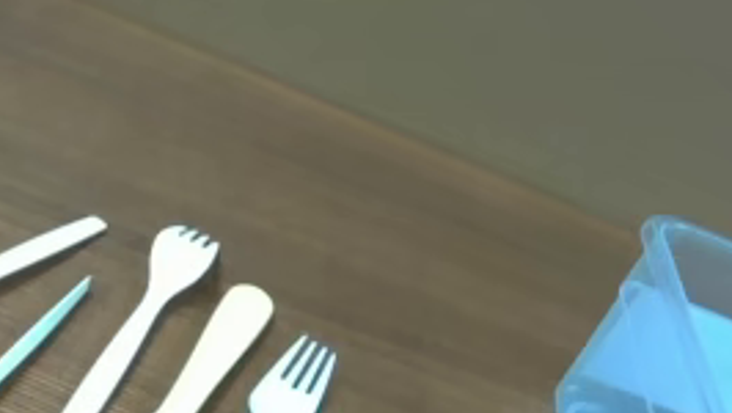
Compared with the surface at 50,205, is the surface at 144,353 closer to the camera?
yes

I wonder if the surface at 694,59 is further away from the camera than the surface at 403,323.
yes

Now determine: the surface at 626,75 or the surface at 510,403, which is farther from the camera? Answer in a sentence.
Of the surface at 626,75 and the surface at 510,403, the one sitting further away is the surface at 626,75.

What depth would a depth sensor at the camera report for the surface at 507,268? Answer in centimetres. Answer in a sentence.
The surface at 507,268 lies at roughly 54 centimetres from the camera.

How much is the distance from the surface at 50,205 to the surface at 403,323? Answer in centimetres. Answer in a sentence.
The distance separating the surface at 50,205 and the surface at 403,323 is roughly 18 centimetres.

